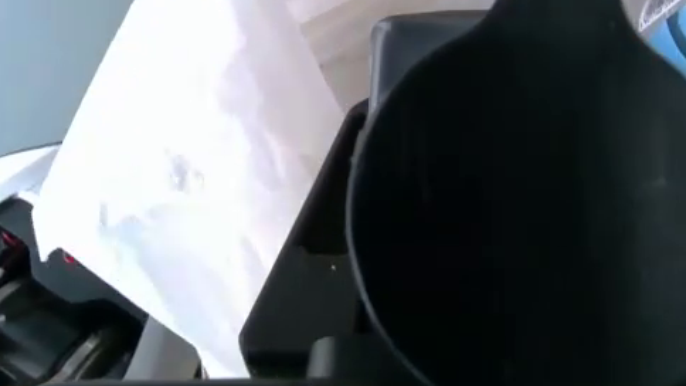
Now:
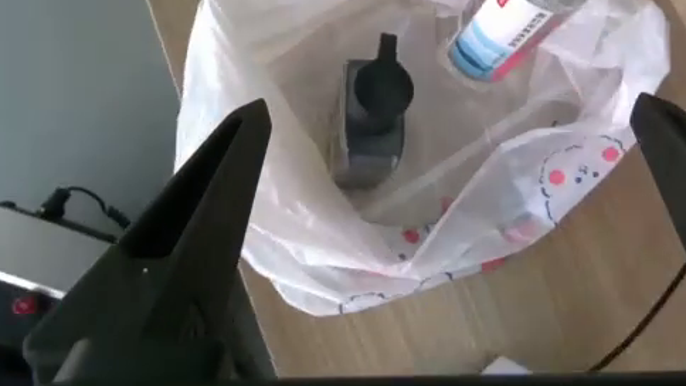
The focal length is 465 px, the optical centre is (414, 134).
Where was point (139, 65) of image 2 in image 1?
hidden
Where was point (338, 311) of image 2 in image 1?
out of view
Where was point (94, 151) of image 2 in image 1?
hidden
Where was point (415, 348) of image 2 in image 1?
out of view
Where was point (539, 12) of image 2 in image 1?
out of view
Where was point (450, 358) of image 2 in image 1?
out of view
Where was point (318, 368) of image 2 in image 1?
out of view
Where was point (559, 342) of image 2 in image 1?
out of view
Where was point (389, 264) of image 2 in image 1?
out of view
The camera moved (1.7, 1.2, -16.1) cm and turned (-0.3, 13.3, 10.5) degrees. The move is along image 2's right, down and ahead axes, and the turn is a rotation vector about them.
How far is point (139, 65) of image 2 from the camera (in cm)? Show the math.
In image 1: hidden, so can't triangulate
Depth ~ 95.5 cm
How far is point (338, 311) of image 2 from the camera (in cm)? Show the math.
In image 1: out of view, so can't triangulate
Depth ~ 30.8 cm
